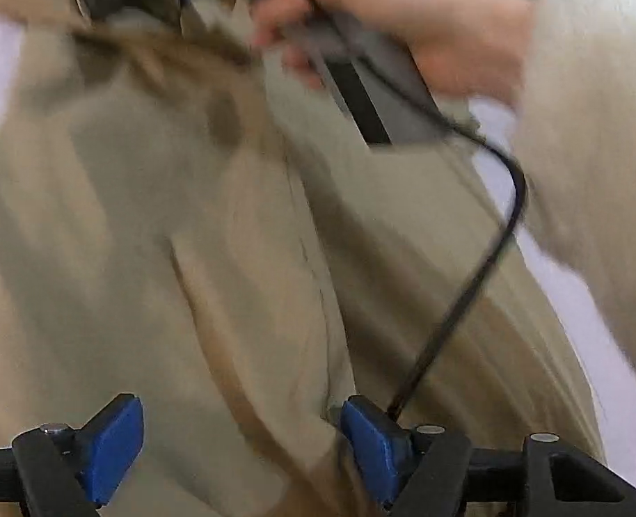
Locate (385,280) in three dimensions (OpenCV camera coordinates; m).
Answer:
(0.035, 0.011, 0.266)

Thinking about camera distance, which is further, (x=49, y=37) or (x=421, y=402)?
(x=49, y=37)

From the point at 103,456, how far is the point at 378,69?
0.620 ft

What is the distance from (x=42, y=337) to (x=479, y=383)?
0.197 meters

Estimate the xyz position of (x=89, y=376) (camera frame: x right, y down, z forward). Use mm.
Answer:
(-70, 37, 148)

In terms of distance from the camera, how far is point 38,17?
292 mm

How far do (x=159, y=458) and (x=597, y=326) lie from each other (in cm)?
36.8

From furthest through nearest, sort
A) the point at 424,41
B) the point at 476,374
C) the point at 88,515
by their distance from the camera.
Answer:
the point at 476,374 → the point at 424,41 → the point at 88,515

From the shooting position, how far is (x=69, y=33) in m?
0.288

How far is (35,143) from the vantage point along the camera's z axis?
0.213 meters

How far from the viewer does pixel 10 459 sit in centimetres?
7.7

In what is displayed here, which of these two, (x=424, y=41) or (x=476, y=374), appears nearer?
(x=424, y=41)

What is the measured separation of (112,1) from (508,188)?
1.244ft

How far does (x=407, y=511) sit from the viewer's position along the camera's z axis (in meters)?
0.070

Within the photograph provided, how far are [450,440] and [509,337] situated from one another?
196mm

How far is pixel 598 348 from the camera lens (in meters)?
0.358

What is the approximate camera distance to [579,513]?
6.6 cm

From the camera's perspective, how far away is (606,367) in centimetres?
34.6

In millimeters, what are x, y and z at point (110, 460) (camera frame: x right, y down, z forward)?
(-45, 45, 103)

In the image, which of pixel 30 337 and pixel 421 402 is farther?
pixel 421 402

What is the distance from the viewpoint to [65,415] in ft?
0.446

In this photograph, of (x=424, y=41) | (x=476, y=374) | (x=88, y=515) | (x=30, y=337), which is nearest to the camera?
(x=88, y=515)
